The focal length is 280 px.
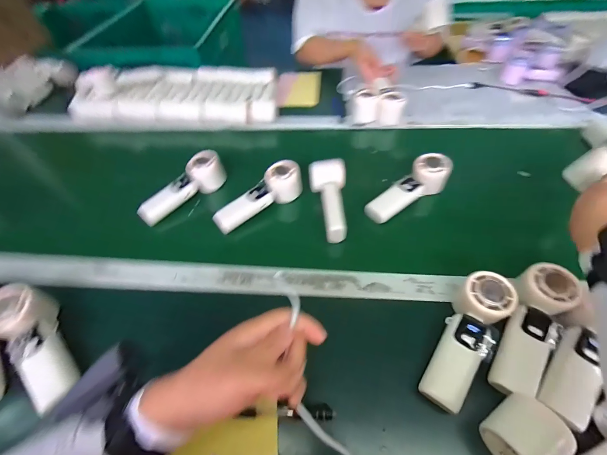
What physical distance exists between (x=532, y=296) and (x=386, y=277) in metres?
0.172

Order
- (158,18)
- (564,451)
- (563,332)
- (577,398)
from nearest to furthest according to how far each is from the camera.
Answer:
(564,451), (577,398), (563,332), (158,18)

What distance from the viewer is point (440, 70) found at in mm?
840

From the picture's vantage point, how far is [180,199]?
51.6 centimetres

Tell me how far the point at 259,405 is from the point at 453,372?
217 millimetres

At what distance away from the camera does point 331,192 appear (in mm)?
477

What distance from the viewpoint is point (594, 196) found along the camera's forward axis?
0.330 meters

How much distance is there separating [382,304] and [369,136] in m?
0.424

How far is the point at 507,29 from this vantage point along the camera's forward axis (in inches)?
35.40

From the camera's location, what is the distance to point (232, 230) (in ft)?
1.590

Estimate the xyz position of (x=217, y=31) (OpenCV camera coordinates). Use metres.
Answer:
(-0.326, -0.743, 1.062)

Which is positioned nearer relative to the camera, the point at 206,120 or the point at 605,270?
the point at 605,270

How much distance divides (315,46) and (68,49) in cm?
90.3

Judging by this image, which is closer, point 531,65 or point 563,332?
point 563,332

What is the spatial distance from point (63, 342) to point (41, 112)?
0.841 m

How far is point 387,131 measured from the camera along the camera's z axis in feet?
2.328

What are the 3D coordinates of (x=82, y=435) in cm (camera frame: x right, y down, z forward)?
(-18.0, 16.9, 22.5)

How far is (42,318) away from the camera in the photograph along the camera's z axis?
0.357 meters

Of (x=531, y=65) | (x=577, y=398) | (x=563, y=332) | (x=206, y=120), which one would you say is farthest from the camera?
(x=531, y=65)

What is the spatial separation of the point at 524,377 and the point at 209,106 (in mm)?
748

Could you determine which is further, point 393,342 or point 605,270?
point 393,342

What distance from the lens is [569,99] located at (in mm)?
668

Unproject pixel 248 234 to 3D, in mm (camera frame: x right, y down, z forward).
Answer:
(-100, 13, 503)
